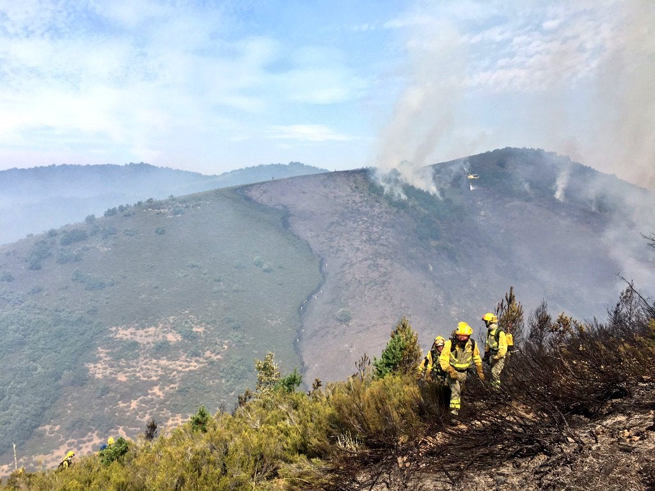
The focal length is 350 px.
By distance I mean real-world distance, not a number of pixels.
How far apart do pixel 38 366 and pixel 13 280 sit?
32.5m

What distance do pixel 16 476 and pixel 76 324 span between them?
74110 mm

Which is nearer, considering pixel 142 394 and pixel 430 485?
pixel 430 485

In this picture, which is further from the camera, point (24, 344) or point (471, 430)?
point (24, 344)

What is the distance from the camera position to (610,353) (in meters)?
4.95

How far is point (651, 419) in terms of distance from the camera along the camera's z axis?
12.0ft

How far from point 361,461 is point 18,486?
548 centimetres

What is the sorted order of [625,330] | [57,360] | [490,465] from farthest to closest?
1. [57,360]
2. [625,330]
3. [490,465]

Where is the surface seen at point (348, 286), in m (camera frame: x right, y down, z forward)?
(4.34, 8.61, 73.25)

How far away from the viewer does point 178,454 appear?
5.34 metres

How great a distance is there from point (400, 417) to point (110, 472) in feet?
15.4

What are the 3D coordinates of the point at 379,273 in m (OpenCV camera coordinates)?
(11.00, 5.87, 74.06)

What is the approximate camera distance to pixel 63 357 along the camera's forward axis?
193 ft

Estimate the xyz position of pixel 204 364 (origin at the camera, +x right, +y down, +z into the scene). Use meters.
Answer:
(-20.27, 19.64, 57.78)

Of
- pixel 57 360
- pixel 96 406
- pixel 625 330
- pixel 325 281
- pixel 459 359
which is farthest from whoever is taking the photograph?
pixel 325 281

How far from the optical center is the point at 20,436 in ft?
144

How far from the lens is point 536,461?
3.61 m

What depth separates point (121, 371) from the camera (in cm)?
5538

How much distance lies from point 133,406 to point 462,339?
55.6 metres

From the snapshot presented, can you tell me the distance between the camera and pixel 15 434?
145 ft

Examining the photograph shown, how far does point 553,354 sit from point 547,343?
20.5 ft

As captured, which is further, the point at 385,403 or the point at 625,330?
the point at 625,330

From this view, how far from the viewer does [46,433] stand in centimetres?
4509
